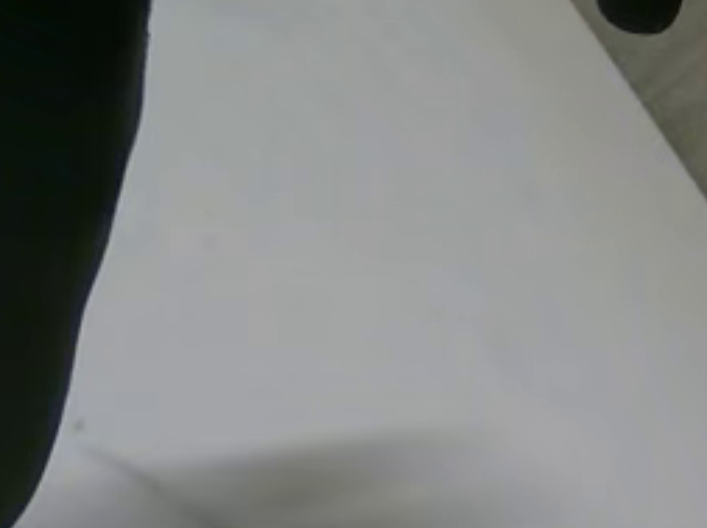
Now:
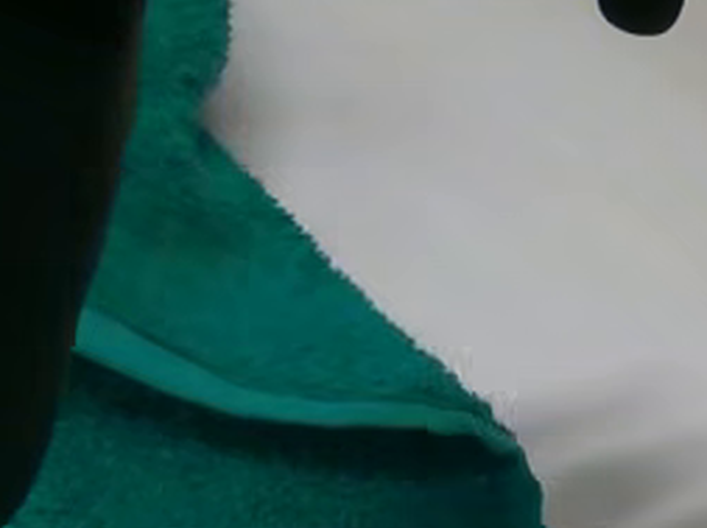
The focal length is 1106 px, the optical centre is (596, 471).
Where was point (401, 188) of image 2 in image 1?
[252, 50]
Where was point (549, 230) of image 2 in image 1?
[364, 123]
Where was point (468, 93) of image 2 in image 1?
out of view
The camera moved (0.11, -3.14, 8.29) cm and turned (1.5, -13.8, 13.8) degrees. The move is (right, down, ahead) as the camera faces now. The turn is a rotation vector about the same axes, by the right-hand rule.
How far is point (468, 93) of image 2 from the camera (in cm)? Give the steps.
In image 1: out of view, so can't triangulate
Depth by eye ≈ 37.2 cm
